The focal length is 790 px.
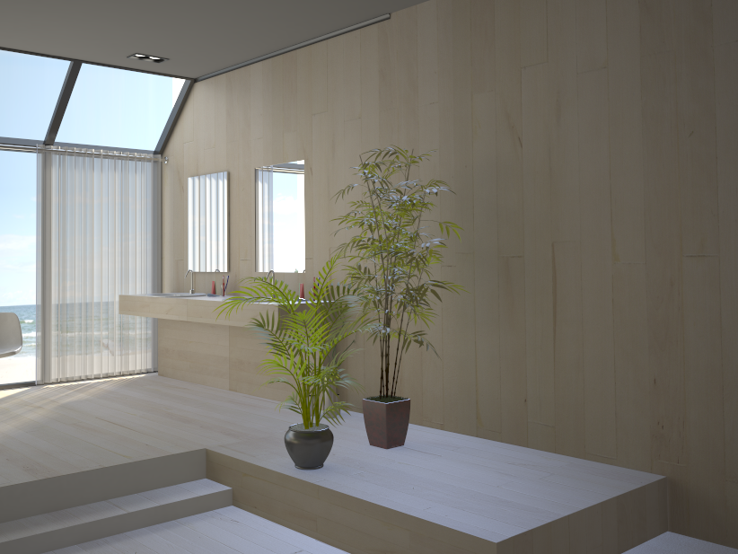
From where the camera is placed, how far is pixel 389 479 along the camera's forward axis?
3.97 m

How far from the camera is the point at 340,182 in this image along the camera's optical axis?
5748mm

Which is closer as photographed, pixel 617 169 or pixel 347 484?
pixel 347 484

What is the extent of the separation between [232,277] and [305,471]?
2.97 m

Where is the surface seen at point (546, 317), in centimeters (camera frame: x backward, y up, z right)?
(-452, -22, 99)

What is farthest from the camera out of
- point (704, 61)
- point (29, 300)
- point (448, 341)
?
point (29, 300)

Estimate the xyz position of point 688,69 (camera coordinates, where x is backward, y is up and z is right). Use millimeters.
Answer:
(-3886, 1011, 1552)

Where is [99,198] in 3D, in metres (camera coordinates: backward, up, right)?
(-7.12, 0.71, -2.46)

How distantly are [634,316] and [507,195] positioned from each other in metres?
1.02

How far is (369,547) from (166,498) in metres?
1.22

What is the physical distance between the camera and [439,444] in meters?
4.70

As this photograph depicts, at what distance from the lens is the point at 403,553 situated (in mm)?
3474

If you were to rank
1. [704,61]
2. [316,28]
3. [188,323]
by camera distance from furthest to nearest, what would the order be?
[188,323], [316,28], [704,61]

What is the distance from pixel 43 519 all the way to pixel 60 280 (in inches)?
136

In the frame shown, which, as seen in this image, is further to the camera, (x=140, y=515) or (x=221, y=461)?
(x=221, y=461)

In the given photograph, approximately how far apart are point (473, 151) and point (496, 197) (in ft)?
1.11

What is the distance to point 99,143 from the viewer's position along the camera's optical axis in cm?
1680

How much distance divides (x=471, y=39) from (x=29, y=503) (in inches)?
141

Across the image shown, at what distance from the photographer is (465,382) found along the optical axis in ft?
16.3

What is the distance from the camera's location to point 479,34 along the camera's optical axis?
4795 millimetres

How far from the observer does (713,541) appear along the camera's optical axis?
389 centimetres

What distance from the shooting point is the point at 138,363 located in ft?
24.4

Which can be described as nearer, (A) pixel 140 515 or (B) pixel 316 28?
(A) pixel 140 515
